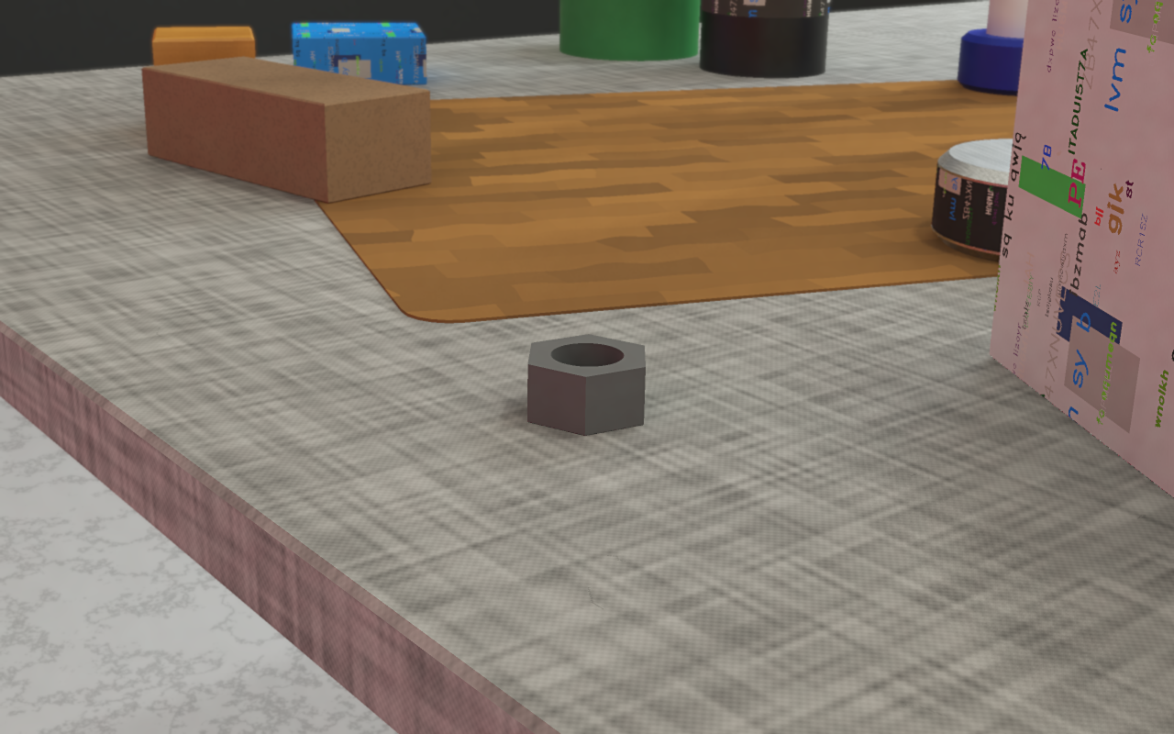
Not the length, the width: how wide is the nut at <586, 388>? The true width of the nut at <586, 388> is 3.2 centimetres.
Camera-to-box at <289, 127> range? The camera sees the box at <289, 127> at a depth of 66.3 centimetres.
